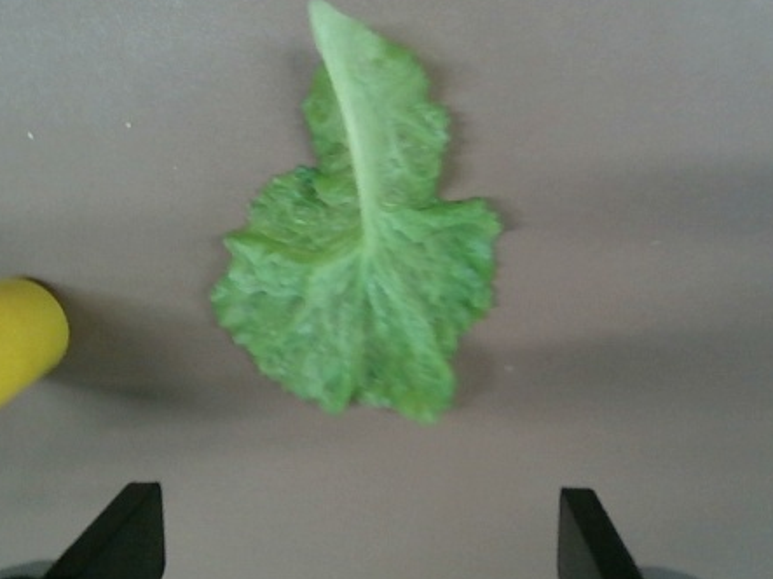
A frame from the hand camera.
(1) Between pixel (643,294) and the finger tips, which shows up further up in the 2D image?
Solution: pixel (643,294)
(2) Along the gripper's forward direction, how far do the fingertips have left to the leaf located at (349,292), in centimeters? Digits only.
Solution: 11.7
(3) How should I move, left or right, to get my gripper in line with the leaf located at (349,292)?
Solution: left
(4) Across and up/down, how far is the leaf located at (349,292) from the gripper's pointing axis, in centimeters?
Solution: 1.3 left; 3.2 up
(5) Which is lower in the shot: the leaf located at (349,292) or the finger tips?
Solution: the finger tips
